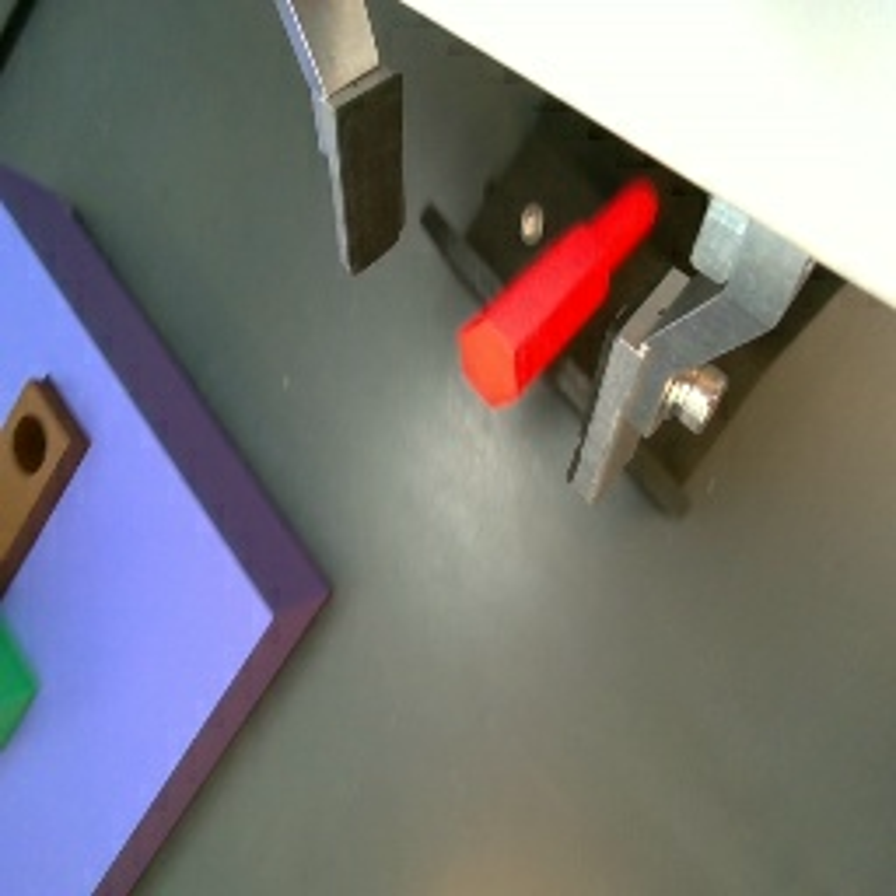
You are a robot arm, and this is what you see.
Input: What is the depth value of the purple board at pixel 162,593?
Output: Approx. 0.219 m
